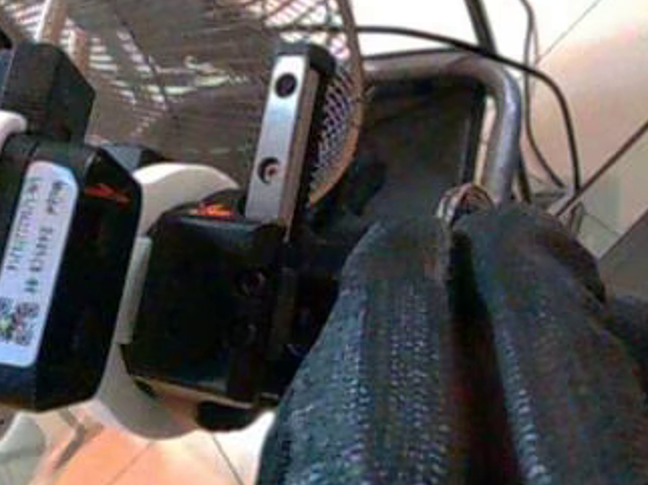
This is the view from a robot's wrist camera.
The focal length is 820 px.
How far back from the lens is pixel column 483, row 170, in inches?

25.1 in

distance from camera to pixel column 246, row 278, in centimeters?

16.8 cm

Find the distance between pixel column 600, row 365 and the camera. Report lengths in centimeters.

6.6 cm

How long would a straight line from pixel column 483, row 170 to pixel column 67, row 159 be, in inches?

20.9 in

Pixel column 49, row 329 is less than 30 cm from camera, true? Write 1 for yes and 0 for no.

1

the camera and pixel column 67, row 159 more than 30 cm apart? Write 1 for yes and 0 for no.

0

